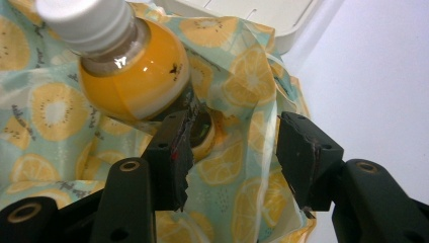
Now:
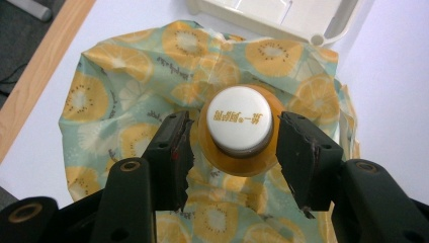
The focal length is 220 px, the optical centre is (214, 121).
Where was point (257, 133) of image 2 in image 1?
[84, 3]
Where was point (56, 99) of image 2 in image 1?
hidden
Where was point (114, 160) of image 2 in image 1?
[20, 122]
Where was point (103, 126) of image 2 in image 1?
[10, 75]
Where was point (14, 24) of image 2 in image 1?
hidden
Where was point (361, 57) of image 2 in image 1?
[321, 60]
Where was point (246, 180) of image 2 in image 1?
hidden
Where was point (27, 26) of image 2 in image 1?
hidden
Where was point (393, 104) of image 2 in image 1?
[353, 109]
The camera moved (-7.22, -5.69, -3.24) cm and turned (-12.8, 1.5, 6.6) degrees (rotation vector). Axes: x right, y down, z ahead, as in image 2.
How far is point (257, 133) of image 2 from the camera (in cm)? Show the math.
Same point in image 1: (84, 3)
Lens distortion: small
With the camera's turn undone = (84, 3) rotated by (12.8, -1.5, -6.6) degrees = (36, -53)
Shift in x = 36 - 257 = -221 px
Pixels from centre = 36 - 214 = -178 px
Depth = (focal length * move right - pixels from centre * move ahead) / shift = (220 * (-7.22) - (-178) * (-3.24)) / (-221) = (-1588.4 - 576.72) / (-221) = -2165.12 / (-221) = 9.8 cm
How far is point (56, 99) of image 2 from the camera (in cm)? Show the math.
Same point in image 1: hidden, so can't triangulate
Depth: about 31.3 cm
